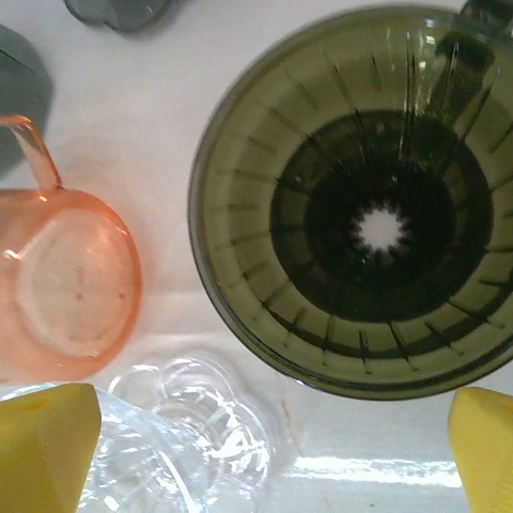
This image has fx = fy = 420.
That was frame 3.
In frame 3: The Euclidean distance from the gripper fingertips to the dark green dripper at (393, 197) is 0.113 m.
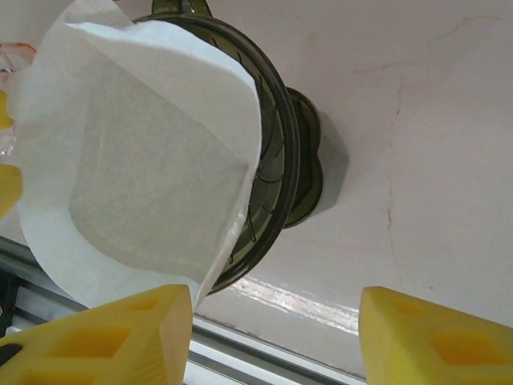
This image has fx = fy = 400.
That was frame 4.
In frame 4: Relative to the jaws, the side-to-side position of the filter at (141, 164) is 0.055 m left.
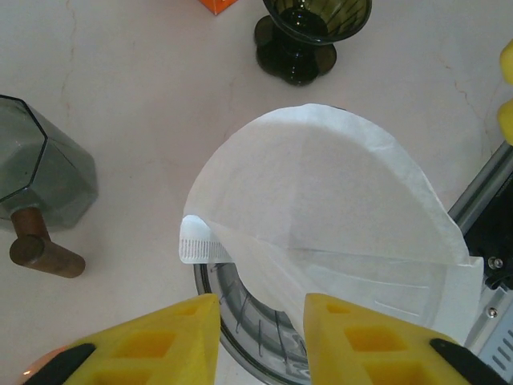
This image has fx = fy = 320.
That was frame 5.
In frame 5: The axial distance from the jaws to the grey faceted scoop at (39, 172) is 0.118 m.
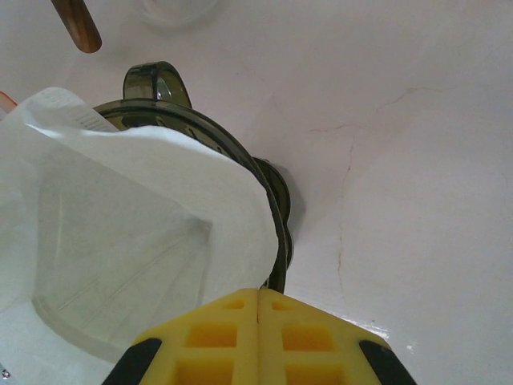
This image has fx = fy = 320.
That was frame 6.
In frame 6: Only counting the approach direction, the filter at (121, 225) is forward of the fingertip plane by 0.041 m.
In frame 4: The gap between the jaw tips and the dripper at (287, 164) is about 0.049 m.
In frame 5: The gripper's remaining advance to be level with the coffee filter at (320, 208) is 0.061 m.
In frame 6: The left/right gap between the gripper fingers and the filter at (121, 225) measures 0.057 m left.
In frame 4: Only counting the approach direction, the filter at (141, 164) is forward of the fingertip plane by 0.077 m.
